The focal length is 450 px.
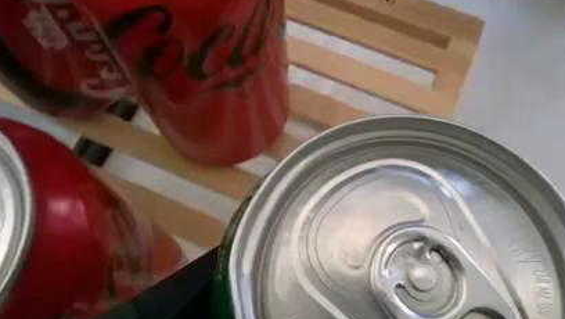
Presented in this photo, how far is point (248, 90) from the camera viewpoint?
0.171m

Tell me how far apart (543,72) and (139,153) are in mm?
406

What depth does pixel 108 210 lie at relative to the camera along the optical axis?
0.365ft

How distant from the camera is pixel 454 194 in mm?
78

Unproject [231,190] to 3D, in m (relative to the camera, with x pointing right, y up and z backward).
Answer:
(-0.024, -0.015, -0.216)

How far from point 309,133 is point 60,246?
15.1cm

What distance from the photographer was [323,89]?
24.4 cm

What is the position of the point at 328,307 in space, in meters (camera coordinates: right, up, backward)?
(0.008, -0.024, -0.071)

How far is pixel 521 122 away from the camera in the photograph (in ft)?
1.374

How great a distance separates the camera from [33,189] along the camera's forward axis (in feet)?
0.302

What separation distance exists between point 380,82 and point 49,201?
18.4cm

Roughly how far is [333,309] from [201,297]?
24 mm

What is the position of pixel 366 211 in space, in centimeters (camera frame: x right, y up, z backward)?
(1.5, -0.9, -7.8)

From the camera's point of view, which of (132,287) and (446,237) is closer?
(446,237)

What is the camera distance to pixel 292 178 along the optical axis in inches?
3.18

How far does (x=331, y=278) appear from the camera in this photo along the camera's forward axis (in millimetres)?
73

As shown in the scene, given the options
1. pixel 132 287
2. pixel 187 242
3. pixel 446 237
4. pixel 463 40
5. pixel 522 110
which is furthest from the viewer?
pixel 522 110

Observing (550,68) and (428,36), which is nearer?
(428,36)

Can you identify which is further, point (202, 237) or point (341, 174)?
point (202, 237)

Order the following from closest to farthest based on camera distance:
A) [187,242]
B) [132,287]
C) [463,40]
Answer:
[132,287]
[187,242]
[463,40]

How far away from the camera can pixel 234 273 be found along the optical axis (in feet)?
0.244

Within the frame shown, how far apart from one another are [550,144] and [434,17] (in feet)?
0.776

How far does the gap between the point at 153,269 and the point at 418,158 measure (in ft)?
0.295
